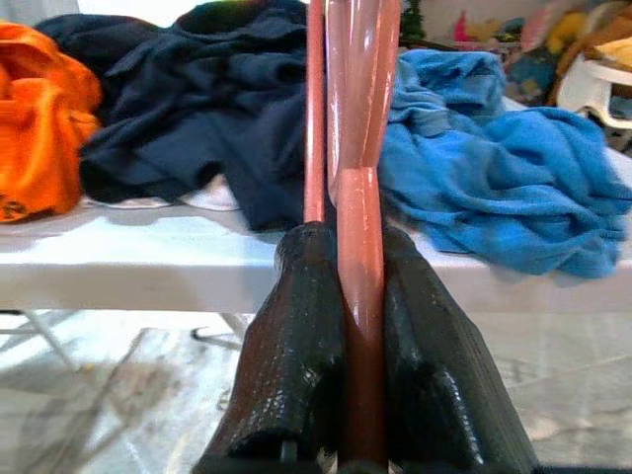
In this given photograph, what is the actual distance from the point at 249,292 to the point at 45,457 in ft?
3.067

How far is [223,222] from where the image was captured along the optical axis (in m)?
0.289

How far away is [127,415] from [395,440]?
1.088m

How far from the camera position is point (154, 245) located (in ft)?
0.869

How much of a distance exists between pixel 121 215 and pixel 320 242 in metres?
0.258

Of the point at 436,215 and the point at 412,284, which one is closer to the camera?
the point at 412,284

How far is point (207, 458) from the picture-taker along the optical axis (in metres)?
0.054

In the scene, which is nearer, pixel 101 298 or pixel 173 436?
pixel 101 298

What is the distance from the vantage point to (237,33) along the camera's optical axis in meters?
0.330

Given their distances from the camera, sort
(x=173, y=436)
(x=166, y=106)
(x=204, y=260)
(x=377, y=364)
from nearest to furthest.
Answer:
1. (x=377, y=364)
2. (x=204, y=260)
3. (x=166, y=106)
4. (x=173, y=436)

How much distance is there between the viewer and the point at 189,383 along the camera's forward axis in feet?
3.381

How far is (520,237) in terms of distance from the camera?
9.71 inches

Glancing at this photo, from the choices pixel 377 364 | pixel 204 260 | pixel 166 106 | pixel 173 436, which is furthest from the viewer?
pixel 173 436

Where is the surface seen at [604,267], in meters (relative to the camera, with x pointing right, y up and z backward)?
(0.181, -0.022, -0.253)

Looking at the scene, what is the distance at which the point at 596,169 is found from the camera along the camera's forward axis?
0.885 feet

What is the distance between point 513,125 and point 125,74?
1.051ft

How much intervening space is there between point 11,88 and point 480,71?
383 millimetres

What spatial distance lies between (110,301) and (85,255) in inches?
1.36

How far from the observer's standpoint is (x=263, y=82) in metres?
0.291

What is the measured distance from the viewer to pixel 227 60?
12.14 inches

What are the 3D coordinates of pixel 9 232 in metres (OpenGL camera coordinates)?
(-0.209, 0.000, -0.270)

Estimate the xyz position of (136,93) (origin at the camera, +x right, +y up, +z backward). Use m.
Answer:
(-0.146, 0.113, -0.323)
